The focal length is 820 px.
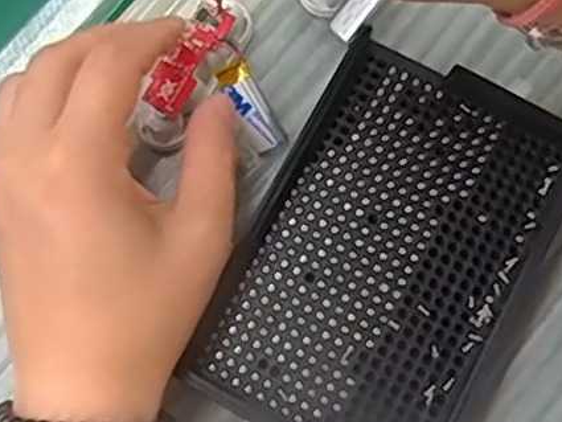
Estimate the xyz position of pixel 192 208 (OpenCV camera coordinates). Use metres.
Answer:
(-0.028, -0.001, 0.255)

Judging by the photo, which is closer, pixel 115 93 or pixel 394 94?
pixel 115 93

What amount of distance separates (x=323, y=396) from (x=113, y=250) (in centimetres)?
9.0

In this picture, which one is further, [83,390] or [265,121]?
[265,121]

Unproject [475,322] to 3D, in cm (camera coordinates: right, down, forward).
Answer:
(6.5, 3.7, 28.1)

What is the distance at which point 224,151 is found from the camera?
0.884 ft

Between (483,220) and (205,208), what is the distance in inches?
3.89

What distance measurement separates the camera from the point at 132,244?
239 millimetres

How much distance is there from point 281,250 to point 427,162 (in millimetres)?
61

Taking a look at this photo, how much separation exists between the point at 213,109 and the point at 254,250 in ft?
0.168

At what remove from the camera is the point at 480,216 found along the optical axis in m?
0.288

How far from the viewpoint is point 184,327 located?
0.249 meters

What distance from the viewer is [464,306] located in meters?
0.282

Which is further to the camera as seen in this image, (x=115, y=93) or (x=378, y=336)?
(x=378, y=336)

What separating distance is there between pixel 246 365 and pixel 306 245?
0.045 meters

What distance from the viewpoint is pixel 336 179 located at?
291 millimetres

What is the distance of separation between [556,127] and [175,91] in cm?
13.4

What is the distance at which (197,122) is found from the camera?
0.273 meters

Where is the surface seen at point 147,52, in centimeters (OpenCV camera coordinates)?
(-4.3, -5.1, 25.8)

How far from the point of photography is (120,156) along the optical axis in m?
0.240

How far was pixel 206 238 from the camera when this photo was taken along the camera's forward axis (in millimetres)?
254
